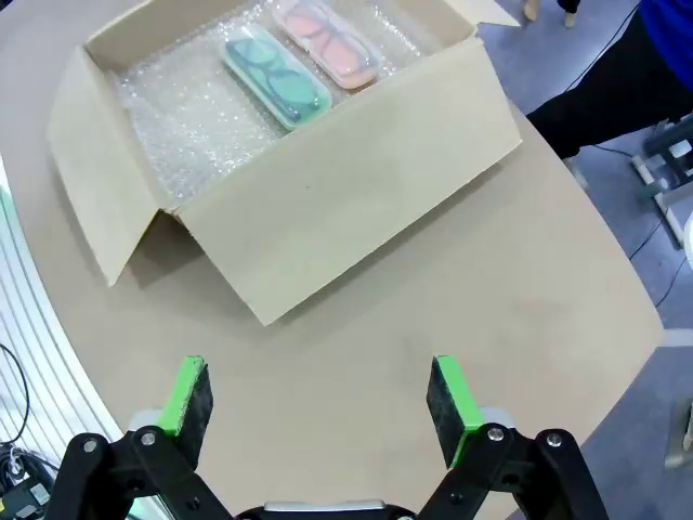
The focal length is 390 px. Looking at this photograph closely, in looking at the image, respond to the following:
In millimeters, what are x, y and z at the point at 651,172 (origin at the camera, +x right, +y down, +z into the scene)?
(1335, -415, 1323)

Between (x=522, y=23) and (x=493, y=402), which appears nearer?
(x=493, y=402)

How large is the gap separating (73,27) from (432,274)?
2.120 feet

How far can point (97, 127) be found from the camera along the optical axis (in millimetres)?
303

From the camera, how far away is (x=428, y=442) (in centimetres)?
37.1

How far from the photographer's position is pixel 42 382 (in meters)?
0.351

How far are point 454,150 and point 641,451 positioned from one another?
1635mm

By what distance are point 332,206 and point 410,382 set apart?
0.190m

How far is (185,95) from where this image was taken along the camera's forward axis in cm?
40.2

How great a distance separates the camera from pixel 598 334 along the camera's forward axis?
0.400 meters

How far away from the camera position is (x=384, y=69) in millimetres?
413

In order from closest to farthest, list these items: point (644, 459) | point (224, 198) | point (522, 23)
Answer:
point (224, 198), point (644, 459), point (522, 23)

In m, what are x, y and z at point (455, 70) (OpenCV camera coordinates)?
(0.106, -0.192, 0.342)

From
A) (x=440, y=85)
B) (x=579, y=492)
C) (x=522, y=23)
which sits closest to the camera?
(x=579, y=492)

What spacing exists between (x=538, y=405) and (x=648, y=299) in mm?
219

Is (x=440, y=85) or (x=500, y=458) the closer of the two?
(x=500, y=458)

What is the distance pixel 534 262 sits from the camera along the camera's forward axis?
408mm

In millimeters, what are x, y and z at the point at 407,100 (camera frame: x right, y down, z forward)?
(55, -152, 333)

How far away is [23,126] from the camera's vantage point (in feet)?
1.305

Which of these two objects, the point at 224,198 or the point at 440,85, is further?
the point at 440,85

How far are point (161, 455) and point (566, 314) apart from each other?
1.431 ft

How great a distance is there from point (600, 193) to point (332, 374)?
56.35 inches

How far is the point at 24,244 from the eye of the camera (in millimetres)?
375
